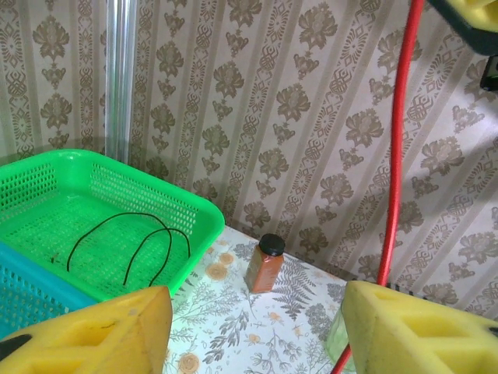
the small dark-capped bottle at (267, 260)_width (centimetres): 5.0
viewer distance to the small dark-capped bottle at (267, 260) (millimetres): 497
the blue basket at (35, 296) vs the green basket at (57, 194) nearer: blue basket
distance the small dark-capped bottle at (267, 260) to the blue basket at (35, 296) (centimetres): 31.5
